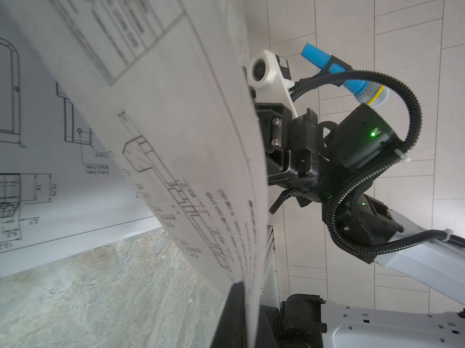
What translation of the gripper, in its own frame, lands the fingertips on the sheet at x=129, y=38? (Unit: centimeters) 3.3cm left; 9.4cm up; 1.2cm forward
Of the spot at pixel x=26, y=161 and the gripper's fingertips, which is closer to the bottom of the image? the gripper's fingertips
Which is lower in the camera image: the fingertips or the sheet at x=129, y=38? the fingertips
